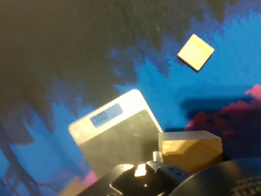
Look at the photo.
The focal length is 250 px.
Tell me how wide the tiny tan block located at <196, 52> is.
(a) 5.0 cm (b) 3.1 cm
b

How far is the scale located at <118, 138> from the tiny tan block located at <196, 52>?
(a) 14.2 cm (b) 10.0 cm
a

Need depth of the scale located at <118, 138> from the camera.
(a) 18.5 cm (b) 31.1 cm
b

